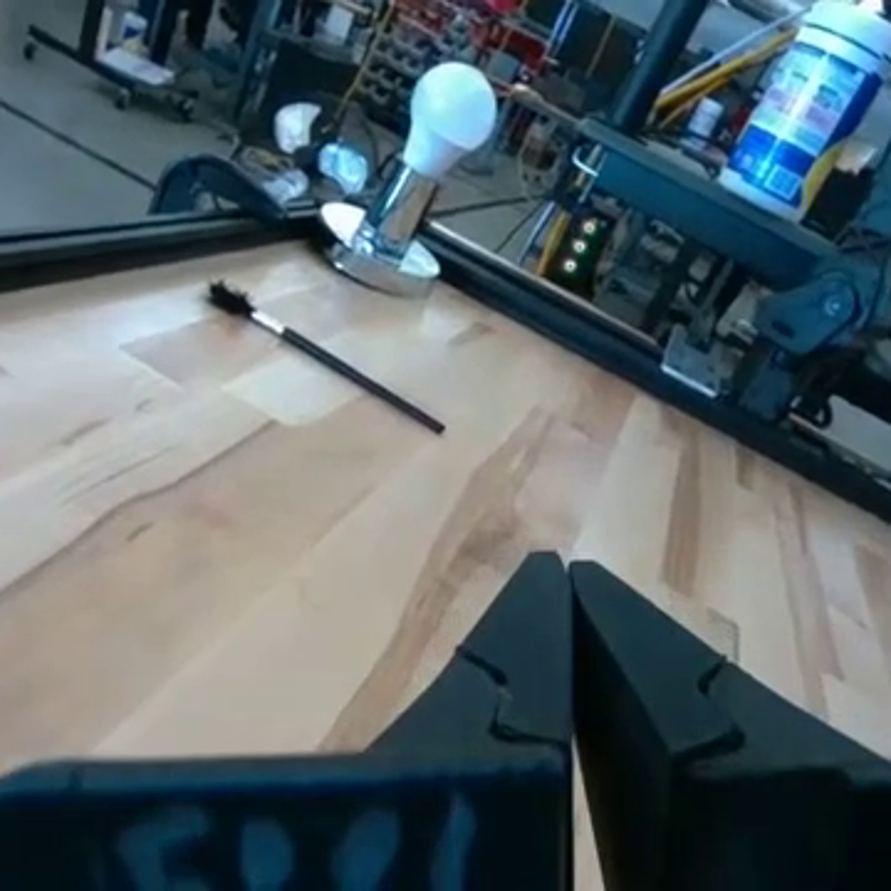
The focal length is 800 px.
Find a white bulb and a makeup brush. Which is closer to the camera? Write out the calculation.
White bulb: at (454, 97), depth ~ 53.2 cm
Makeup brush: at (228, 298), depth ~ 43.1 cm
Depths: 43.1 < 53.2
Closer: makeup brush
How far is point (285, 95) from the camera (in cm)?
361.8
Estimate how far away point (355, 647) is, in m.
0.261
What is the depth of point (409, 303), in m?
0.568
